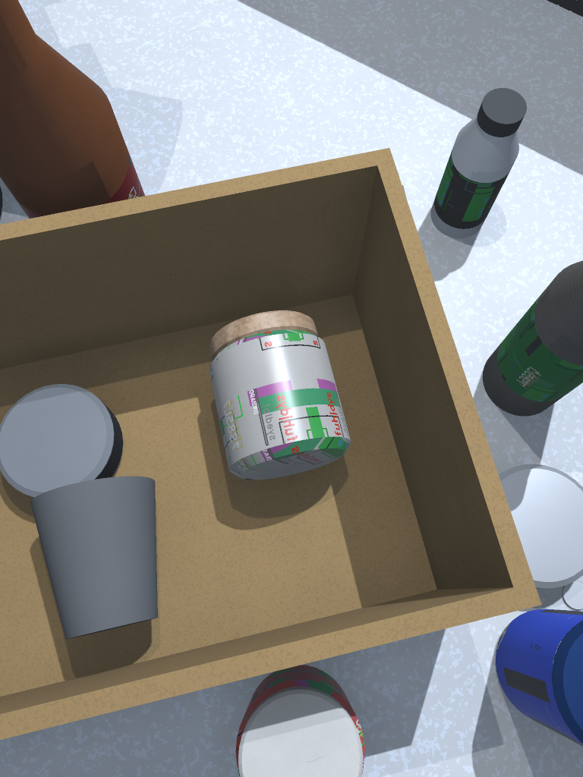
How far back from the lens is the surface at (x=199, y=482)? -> The camera is separated from the surface at (x=199, y=482) by 48.0 cm.
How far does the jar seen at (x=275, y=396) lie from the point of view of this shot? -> From the viewpoint of this photo, the jar seen at (x=275, y=396) is 41.0 cm away.
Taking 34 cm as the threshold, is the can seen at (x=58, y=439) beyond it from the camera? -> yes
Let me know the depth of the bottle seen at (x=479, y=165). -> The range from the camera to the bottle seen at (x=479, y=165) is 45.8 cm.
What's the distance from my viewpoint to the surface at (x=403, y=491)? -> The surface at (x=403, y=491) lies at roughly 47.7 cm from the camera.
